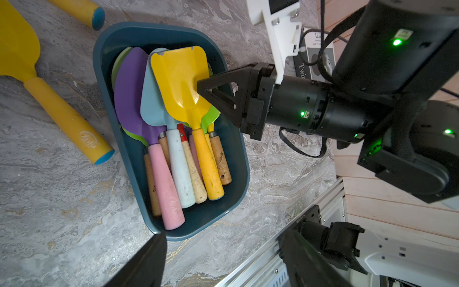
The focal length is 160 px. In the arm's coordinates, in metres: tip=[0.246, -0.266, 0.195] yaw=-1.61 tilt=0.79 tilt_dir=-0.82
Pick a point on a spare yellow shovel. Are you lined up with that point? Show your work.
Spare yellow shovel: pixel (62, 116)
Spot straight below the gripper: (166, 197)
Error right in the picture ≈ -0.100 m
Error up in the picture ≈ 0.087 m
Picture right, in the arm's axes = (cos(yaw), sin(yaw)) = (cos(-1.61), sin(-1.61)) = (-0.039, -0.999)
Picture up, in the arm's axes = (-sin(yaw), cos(yaw)) = (0.999, -0.039)
Move = error right × picture right + error up × picture up = -0.100 × (-0.039, -0.999) + 0.087 × (0.999, -0.039) = (0.091, 0.097) m
Goal = tip + move = (0.246, -0.266) + (0.091, 0.097) = (0.337, -0.169) m
Distance to move = √(0.091² + 0.097²) = 0.133 m
Lined up (within 0.02 m)? 0.133 ≥ 0.02, so no
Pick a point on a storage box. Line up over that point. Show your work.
Storage box: pixel (238, 162)
Spot straight below the gripper: (166, 197)
Error right in the picture ≈ 0.119 m
Error up in the picture ≈ 0.037 m
Picture right, in the arm's axes = (cos(yaw), sin(yaw)) = (cos(-1.61), sin(-1.61)) = (-0.039, -0.999)
Picture up, in the arm's axes = (-sin(yaw), cos(yaw)) = (0.999, -0.039)
Move = error right × picture right + error up × picture up = 0.119 × (-0.039, -0.999) + 0.037 × (0.999, -0.039) = (0.032, -0.120) m
Goal = tip + move = (0.246, -0.266) + (0.032, -0.120) = (0.278, -0.386) m
Distance to move = √(0.032² + (-0.120)²) = 0.124 m
Already lined up (within 0.02 m)? 0.124 ≥ 0.02, so no
